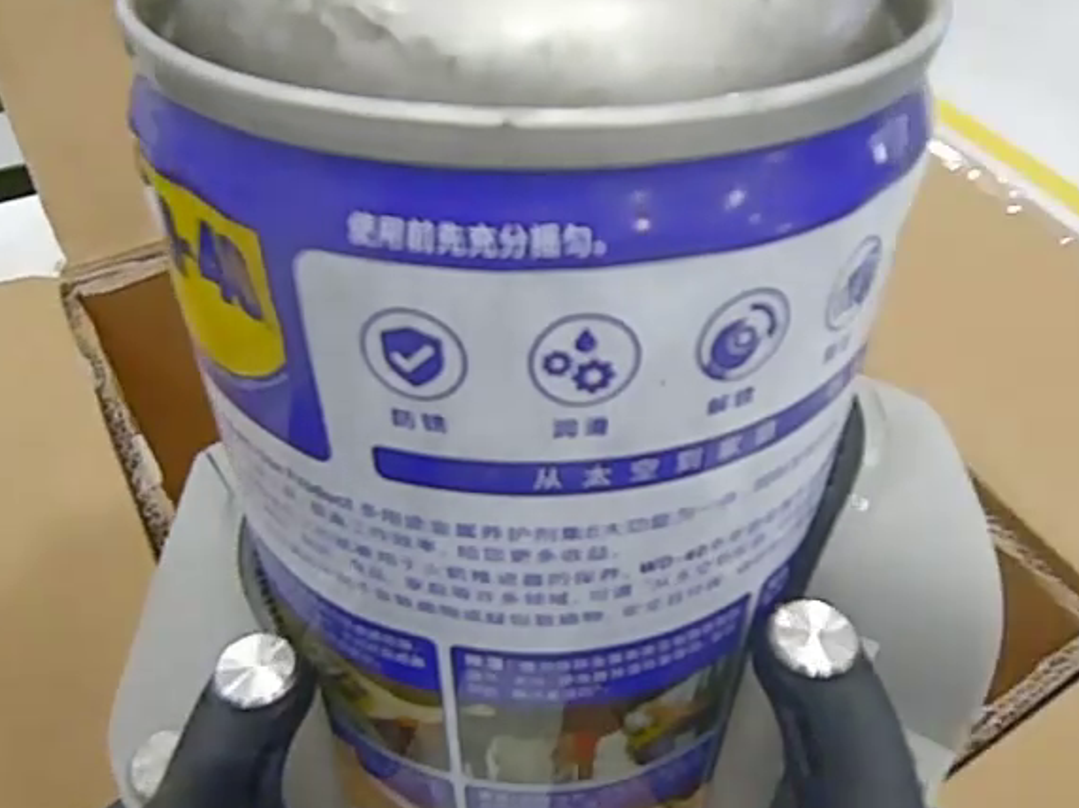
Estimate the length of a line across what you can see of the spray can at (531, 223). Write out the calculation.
True size ≈ 5.9 cm
Opposite edges: (188, 319), (926, 114)
Size in the image = √((926 - 188)² + (319 - 114)²) = 766 px
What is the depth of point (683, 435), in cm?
7.0
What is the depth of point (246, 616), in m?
0.096
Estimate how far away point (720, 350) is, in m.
0.066
